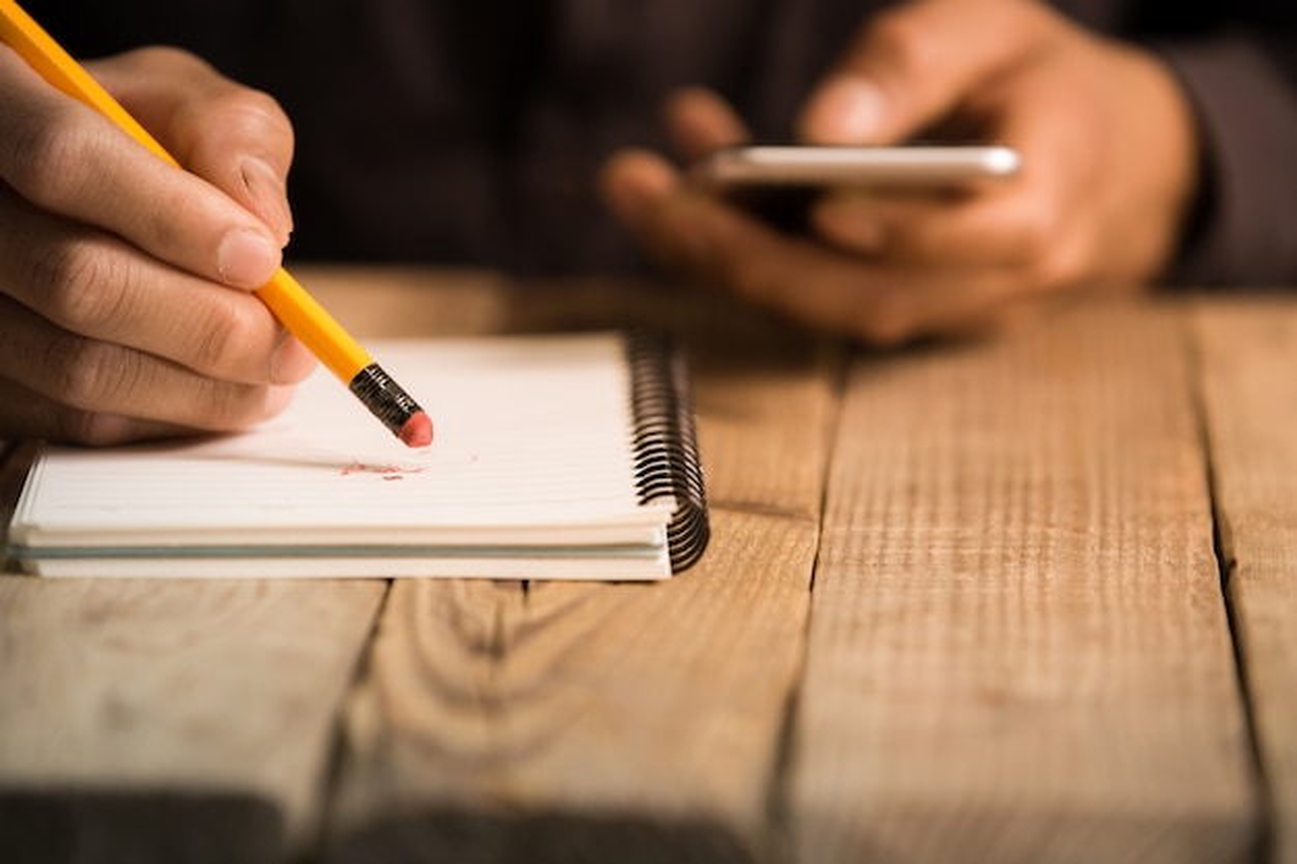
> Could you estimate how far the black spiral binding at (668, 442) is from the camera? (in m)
Estimated at 0.403 m.
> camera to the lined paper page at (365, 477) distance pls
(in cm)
39.0 cm or so.
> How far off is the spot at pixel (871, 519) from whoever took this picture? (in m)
Depth: 0.405 m.
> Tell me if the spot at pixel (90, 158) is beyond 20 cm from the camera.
Yes.
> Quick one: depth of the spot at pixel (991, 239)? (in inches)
It's roughly 19.3 in from the lens.
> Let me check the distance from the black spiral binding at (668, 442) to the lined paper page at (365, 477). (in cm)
Best guess: 5.2 cm.
